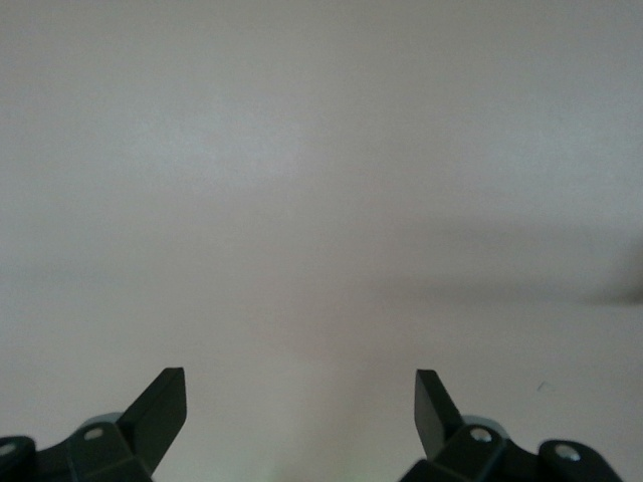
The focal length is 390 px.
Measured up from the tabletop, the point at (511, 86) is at 0.0 cm.
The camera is 60.1 cm above the tabletop.
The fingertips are 45.0 cm off the tabletop.
